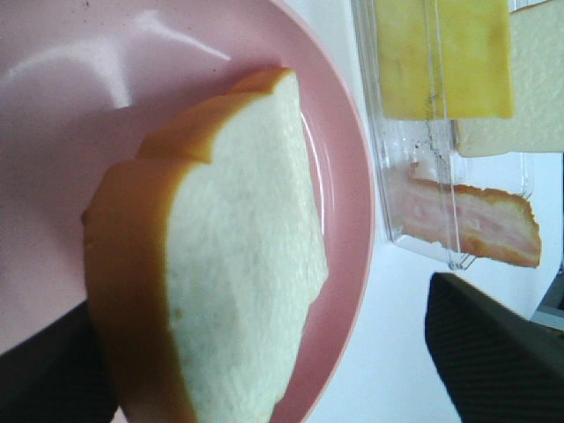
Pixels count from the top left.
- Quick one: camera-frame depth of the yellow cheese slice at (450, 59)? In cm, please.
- 22.1 centimetres or so.
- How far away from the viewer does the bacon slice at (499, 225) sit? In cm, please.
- Looks like 23.2 centimetres.
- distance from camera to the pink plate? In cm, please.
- It's 14.7 centimetres away.
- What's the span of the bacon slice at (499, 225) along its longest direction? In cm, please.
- Around 9.1 centimetres, longest side.
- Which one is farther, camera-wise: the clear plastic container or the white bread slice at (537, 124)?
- The farther one is the white bread slice.
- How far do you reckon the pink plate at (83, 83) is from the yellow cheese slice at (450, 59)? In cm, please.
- It comes to 17.2 centimetres.
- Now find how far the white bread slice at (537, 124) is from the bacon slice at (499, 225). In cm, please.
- Straight line: 11.6 centimetres.
